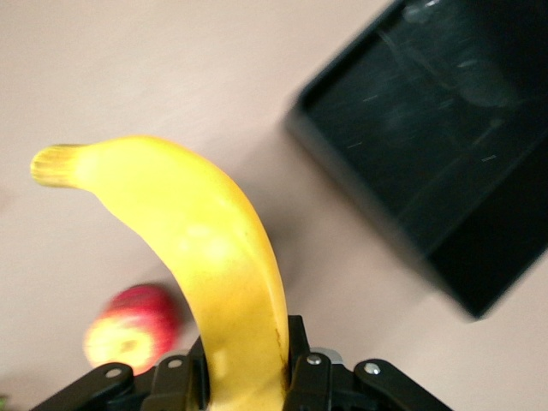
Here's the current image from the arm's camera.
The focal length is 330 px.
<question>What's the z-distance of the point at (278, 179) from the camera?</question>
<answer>About 0.33 m.</answer>
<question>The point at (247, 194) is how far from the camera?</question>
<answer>About 0.33 m.</answer>
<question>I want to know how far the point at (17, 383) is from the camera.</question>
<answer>About 0.31 m.</answer>
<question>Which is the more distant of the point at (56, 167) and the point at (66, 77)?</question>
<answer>The point at (66, 77).</answer>
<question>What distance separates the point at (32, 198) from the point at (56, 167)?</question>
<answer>About 0.22 m.</answer>
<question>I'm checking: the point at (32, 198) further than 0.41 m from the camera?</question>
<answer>No.</answer>
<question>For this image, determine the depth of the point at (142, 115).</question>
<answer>About 0.30 m.</answer>
